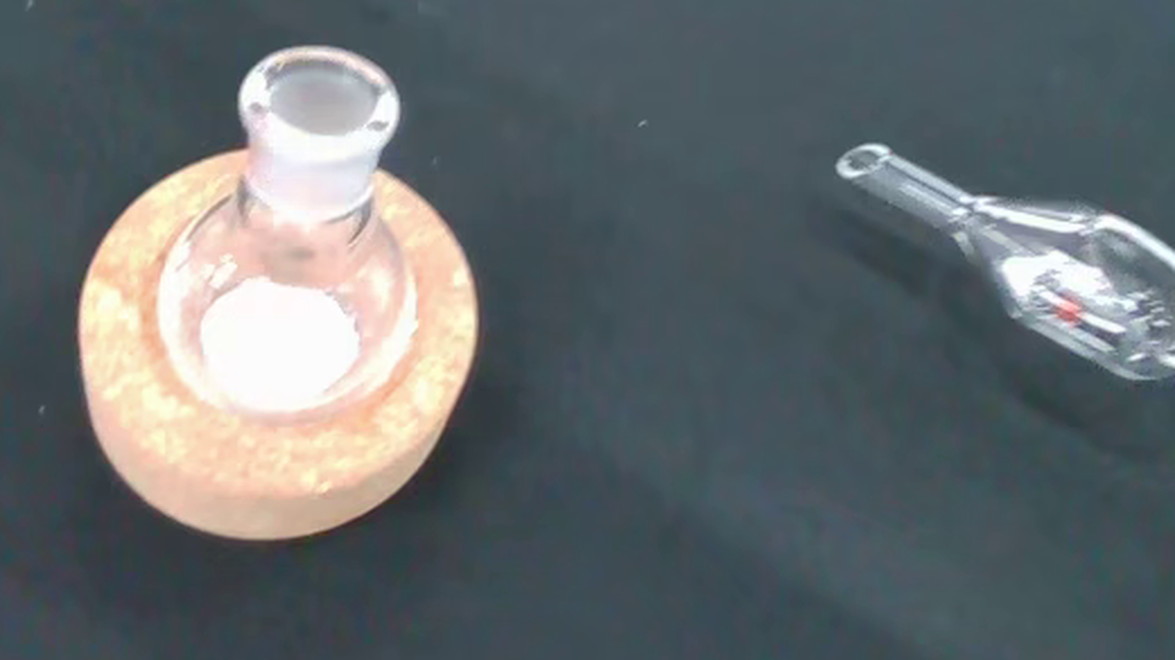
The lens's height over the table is 0.299 meters.
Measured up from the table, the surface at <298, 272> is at 0.051 meters.
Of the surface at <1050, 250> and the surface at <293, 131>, the surface at <293, 131> is higher.
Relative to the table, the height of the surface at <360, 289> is 0.044 meters.
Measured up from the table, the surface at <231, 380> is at 0.033 meters.
